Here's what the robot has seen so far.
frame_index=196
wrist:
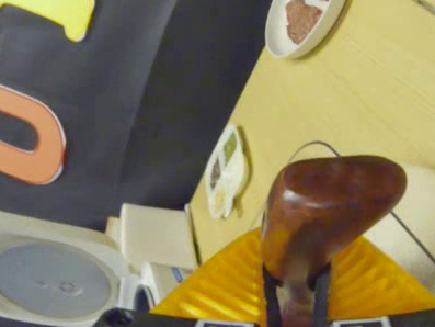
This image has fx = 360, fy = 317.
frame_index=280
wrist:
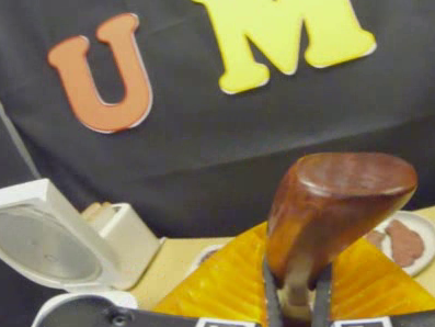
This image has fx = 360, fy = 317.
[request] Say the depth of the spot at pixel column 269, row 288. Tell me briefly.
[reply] Estimated at 10.3 centimeters.
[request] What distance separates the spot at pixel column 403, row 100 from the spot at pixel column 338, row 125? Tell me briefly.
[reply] About 15.3 centimeters apart.
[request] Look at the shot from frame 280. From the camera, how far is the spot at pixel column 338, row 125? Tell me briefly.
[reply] The depth is 72.2 centimeters.
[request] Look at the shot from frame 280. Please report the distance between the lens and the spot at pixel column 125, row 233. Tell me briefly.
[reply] That's 82.5 centimeters.
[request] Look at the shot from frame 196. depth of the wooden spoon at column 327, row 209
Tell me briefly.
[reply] The depth is 7.4 centimeters.
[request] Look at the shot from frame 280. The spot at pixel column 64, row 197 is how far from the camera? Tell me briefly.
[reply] About 47.3 centimeters.
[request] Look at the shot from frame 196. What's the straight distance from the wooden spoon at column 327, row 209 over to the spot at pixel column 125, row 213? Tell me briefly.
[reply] Around 70.6 centimeters, point to point.
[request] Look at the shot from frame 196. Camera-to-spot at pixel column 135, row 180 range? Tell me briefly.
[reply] 90.9 centimeters from the camera.
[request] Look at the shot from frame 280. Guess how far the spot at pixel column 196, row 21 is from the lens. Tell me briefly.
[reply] It's 73.1 centimeters away.
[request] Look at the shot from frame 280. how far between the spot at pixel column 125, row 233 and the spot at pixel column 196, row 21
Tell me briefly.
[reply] approx 58.3 centimeters
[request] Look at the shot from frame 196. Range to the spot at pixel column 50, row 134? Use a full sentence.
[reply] The camera is 83.4 centimeters from the spot at pixel column 50, row 134.
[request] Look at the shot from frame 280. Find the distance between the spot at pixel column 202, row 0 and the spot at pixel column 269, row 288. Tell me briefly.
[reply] About 75.1 centimeters.
